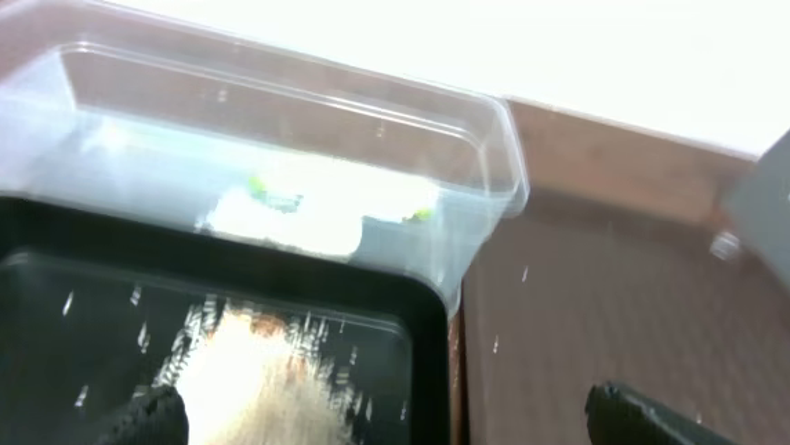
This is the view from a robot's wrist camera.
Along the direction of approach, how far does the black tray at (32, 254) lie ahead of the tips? 0.166 m
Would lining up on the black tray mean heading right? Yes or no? No
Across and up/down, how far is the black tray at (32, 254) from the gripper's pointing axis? Left 0.210 m; down 0.048 m
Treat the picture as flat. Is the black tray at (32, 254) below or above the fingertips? Above
